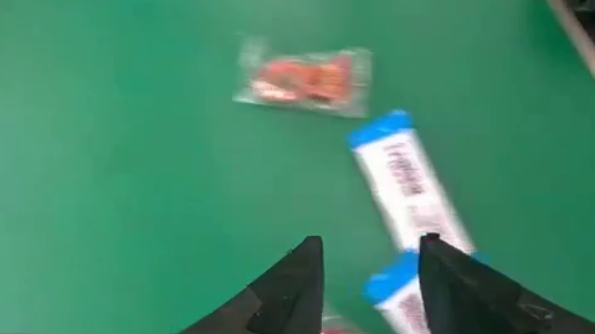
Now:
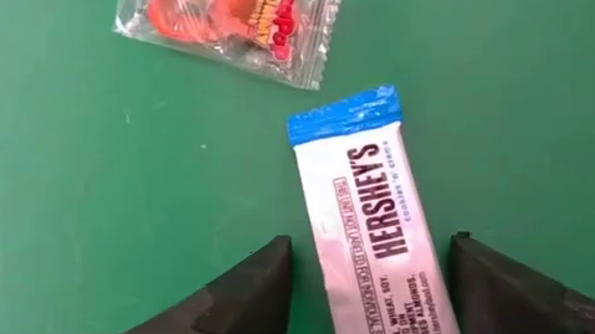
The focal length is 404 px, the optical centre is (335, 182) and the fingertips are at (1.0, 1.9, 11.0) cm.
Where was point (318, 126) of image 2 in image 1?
[368, 134]
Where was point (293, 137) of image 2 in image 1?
[357, 145]
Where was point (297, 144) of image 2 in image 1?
[357, 146]
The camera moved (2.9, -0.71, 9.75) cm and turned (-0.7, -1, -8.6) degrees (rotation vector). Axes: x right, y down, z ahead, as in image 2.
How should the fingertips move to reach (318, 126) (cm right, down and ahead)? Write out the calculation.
Same point in image 1: (368, 134)
Lens distortion: small
Without the rotation = (368, 134) rotated by (0.7, 1, 8.6) degrees = (382, 135)
Shift in x = 382 - 318 = 64 px
Pixels from centre = 382 - 335 = 47 px
Depth = (focal length * move right - pixels from centre * move ahead) / shift = (404 * 2.9 - 47 * 9.75) / 64 = (1171.6 - 458.25) / 64 = 713.35 / 64 = 11.1 cm
Right of the camera = (x - centre x) * depth / focal length = (318 - 335) * 11.1 / 404 = -0.5 cm
Down from the camera = (y - centre y) * depth / focal length = (126 - 182) * 11.1 / 404 = -1.5 cm
Offset = (right, down, depth) - fingertips = (-0.5, -1.5, 11.1) - (1.0, 1.9, 11.0) = (-1.5, -3.4, 0.1) cm
Would the fingertips close on that exact spot? no
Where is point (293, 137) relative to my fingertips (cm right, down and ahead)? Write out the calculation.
Same point in image 1: (357, 145)
Lens distortion: small
Without the rotation = (357, 145) rotated by (0.7, 1, 8.6) degrees = (370, 144)
Shift in x = 370 - 293 = 77 px
Pixels from centre = 370 - 335 = 35 px
Depth = (focal length * move right - pixels from centre * move ahead) / shift = (404 * 2.9 - 35 * 9.75) / 77 = (1171.6 - 341.25) / 77 = 830.35 / 77 = 10.8 cm
Right of the camera = (x - centre x) * depth / focal length = (293 - 335) * 10.8 / 404 = -1.1 cm
Down from the camera = (y - centre y) * depth / focal length = (137 - 182) * 10.8 / 404 = -1.2 cm
Offset = (right, down, depth) - fingertips = (-1.1, -1.2, 10.8) - (1.0, 1.9, 11.0) = (-2.1, -3.1, -0.2) cm
Would the fingertips close on that exact spot? no
